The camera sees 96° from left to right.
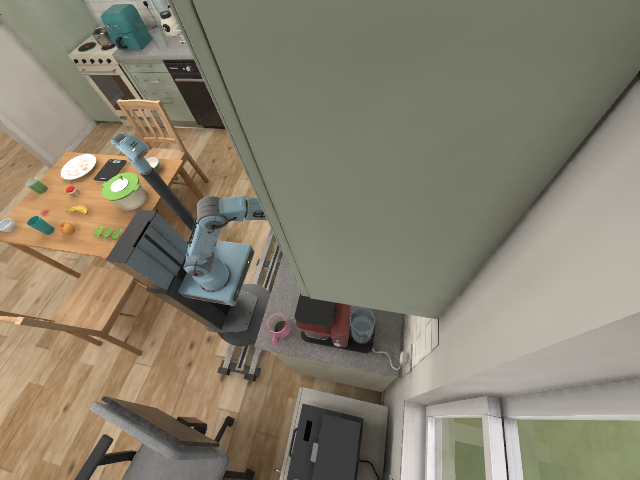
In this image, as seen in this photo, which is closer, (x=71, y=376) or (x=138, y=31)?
(x=71, y=376)

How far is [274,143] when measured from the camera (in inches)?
11.57

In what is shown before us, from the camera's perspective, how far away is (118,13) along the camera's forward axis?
2601mm

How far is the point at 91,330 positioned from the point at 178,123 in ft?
9.010

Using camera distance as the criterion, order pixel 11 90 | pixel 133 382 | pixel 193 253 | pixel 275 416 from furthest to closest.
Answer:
1. pixel 11 90
2. pixel 133 382
3. pixel 275 416
4. pixel 193 253

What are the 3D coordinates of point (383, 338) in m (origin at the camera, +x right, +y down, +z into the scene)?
(0.262, 0.406, 1.189)

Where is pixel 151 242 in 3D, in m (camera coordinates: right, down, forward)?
(-0.735, 0.011, 1.258)

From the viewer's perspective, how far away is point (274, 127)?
0.276 metres

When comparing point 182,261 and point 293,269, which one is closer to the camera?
point 293,269

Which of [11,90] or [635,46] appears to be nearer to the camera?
[635,46]

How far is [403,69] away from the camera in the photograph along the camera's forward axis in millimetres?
208

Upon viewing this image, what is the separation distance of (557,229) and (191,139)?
3.894 m

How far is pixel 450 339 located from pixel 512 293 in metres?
0.248

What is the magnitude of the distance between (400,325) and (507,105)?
3.650 ft

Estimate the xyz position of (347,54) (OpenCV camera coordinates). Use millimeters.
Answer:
(20, -133, 207)

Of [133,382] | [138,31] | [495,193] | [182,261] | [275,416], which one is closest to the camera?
[495,193]

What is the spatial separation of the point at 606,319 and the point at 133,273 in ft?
4.773

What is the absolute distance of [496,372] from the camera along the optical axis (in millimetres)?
361

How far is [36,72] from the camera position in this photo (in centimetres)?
318.5

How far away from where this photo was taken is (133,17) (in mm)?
2700

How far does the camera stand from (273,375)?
6.592 ft

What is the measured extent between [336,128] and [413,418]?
101.7 centimetres

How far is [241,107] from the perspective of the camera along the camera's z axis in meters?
0.265
